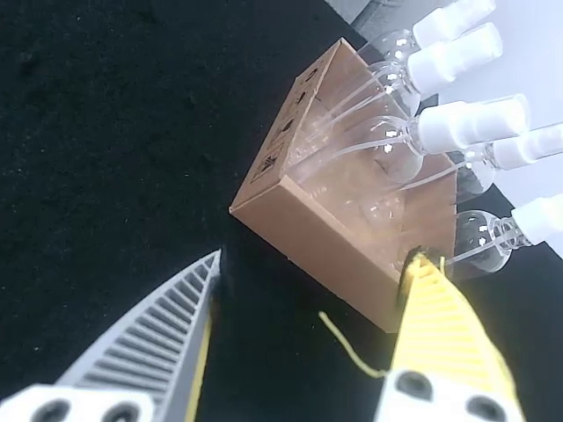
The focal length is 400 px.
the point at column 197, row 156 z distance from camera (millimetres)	247
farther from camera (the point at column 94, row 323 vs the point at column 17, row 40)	point at column 17, row 40
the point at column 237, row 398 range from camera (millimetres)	205
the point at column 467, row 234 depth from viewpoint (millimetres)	267
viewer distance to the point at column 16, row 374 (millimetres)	155
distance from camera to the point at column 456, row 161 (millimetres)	292
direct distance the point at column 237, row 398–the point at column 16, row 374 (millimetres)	101
